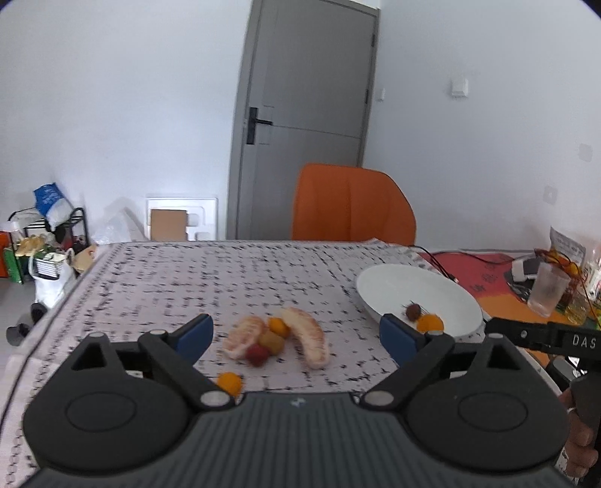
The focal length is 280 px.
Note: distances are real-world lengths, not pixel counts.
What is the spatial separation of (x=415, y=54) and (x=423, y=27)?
180 mm

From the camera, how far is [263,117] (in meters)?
1.56

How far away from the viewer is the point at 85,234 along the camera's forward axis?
58.60 inches

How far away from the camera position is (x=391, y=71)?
1401mm

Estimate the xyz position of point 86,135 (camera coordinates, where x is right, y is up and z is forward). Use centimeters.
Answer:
(-133.9, 73.2, 128.4)

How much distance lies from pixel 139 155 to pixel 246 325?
1608 mm

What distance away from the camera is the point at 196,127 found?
148.9cm

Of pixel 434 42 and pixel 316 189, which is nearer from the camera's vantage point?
pixel 316 189

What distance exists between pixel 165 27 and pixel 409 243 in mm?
1811

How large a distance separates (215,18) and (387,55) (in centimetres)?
111.6

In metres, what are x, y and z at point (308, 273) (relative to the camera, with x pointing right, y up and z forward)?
(0.018, -0.039, 0.478)

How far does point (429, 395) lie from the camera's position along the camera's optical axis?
5.7 centimetres

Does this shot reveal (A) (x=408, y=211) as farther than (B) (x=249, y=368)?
Yes

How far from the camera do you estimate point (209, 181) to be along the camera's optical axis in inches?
64.62

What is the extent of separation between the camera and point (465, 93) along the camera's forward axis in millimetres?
893

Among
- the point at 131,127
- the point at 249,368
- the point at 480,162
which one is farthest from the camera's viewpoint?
the point at 131,127

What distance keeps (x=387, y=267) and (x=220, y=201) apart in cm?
144.8

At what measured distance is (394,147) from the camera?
4.860ft

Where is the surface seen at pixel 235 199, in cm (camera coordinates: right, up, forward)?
(-39.5, 32.3, 172.1)

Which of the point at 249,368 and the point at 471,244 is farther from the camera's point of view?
the point at 471,244

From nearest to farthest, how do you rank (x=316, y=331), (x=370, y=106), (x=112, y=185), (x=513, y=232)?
(x=316, y=331) < (x=513, y=232) < (x=112, y=185) < (x=370, y=106)

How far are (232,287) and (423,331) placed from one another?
0.901ft

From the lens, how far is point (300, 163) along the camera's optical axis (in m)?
1.74
